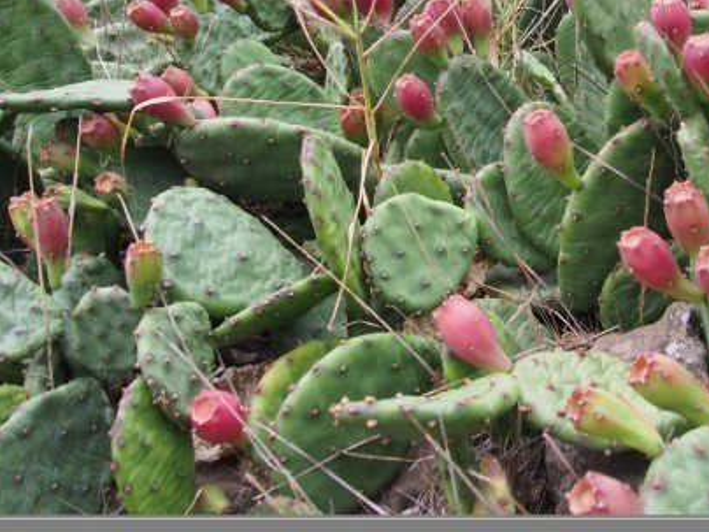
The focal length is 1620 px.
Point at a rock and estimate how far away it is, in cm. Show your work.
Location: (664, 341)
Edges: (597, 339), (708, 348)
Apparent span = √((708 - 597)² + (348 - 339)²) = 111 px
Real span ≈ 7.5 cm
Distance from the camera = focal length · real span / apparent span = 1620 · 7.5 / 111 = 109.5 cm
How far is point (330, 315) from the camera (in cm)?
119.0
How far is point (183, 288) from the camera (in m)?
1.14
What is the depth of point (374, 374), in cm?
106.1
